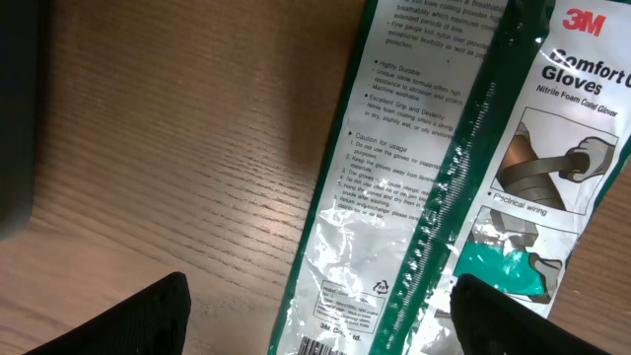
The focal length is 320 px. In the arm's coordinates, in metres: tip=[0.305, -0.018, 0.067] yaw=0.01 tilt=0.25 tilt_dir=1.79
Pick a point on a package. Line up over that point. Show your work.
Package: at (478, 148)
Where the gripper would land: (323, 217)
Gap right in the image: about 0.069 m
Gap up in the image: about 0.037 m
Image right, in the arm's axes = (cos(yaw), sin(yaw)) = (cos(0.01), sin(0.01)) = (1.000, 0.010)
Image up, in the arm's axes = (-sin(yaw), cos(yaw)) = (-0.010, 1.000)
Move = gap right * image right + gap up * image up = 0.069 * (1.000, 0.010) + 0.037 * (-0.010, 1.000) = (0.069, 0.038) m
Target = tip + move = (0.305, -0.018) + (0.069, 0.038) = (0.374, 0.020) m
Distance to move = sqrt(0.069^2 + 0.038^2) = 0.079 m
Lined up before moving (within 0.02 m)? 0.079 >= 0.02, so no
